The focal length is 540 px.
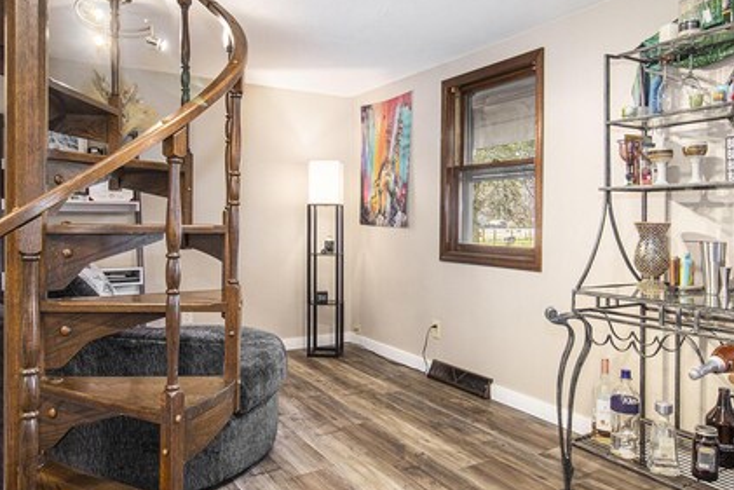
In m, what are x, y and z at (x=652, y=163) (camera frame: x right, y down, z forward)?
(1.27, -0.37, 2.38)

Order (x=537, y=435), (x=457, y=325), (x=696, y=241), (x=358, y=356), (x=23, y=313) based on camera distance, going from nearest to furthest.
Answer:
(x=23, y=313), (x=696, y=241), (x=537, y=435), (x=457, y=325), (x=358, y=356)

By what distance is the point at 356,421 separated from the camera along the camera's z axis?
10.5ft

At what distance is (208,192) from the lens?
448cm

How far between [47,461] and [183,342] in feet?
2.23

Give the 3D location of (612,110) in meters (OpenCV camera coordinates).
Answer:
(1.27, -0.70, 2.77)

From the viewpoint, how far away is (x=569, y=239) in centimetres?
304

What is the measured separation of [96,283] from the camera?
10.2ft

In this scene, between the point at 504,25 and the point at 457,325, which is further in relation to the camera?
the point at 457,325

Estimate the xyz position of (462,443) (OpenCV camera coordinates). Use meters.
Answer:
(0.51, 1.03, 2.89)

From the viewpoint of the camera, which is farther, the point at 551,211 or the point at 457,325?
the point at 457,325

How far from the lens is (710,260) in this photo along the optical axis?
2.11 meters

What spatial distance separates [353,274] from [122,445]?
2991mm

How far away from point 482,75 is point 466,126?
1.34ft

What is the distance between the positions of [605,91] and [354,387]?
2.47 m

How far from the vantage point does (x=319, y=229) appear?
16.2 ft

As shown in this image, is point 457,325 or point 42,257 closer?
point 42,257

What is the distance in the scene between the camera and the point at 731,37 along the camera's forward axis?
7.23ft

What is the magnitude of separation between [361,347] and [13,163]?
3.49 meters

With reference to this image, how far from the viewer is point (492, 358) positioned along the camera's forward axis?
3.59 meters

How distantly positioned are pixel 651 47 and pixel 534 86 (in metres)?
1.13

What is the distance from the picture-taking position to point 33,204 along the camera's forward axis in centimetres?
155

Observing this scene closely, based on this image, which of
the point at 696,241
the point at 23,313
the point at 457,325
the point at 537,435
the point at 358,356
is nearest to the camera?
the point at 23,313
